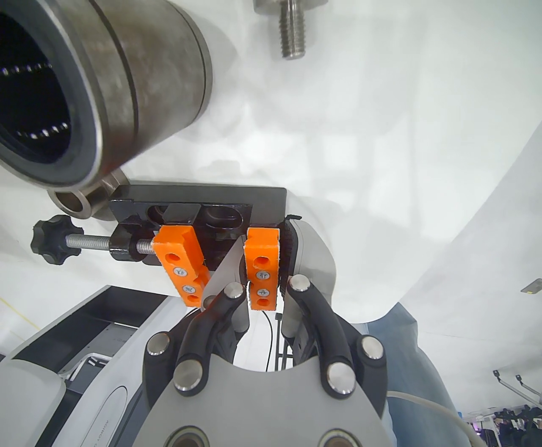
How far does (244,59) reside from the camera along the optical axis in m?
0.084

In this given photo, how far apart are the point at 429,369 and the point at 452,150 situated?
0.542 meters

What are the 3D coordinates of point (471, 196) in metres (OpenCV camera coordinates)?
(0.118, -0.019, 0.109)

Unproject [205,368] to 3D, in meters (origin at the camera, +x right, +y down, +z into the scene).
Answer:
(-0.017, 0.040, 0.059)

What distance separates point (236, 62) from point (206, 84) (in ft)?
0.054

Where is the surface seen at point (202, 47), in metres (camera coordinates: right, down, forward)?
(-0.026, -0.075, 0.078)

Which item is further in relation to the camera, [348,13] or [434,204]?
[434,204]

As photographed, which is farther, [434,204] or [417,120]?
[434,204]

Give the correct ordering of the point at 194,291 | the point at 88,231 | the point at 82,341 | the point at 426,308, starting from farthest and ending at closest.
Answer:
1. the point at 426,308
2. the point at 82,341
3. the point at 88,231
4. the point at 194,291

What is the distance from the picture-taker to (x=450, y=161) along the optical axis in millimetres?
99

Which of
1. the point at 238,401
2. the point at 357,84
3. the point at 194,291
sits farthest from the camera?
the point at 194,291

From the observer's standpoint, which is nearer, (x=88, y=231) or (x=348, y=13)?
(x=348, y=13)

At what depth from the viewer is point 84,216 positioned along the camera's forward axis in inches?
5.17

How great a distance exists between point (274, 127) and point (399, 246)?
0.116 metres

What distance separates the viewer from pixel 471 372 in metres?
1.344

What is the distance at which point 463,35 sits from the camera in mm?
67

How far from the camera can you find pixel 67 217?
0.478 ft

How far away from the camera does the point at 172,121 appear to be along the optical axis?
0.231 feet

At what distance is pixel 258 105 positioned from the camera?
96 millimetres

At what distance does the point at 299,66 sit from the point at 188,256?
99 millimetres

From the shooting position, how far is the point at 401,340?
0.493 m

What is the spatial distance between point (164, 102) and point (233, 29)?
50 mm

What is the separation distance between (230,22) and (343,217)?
0.115 m
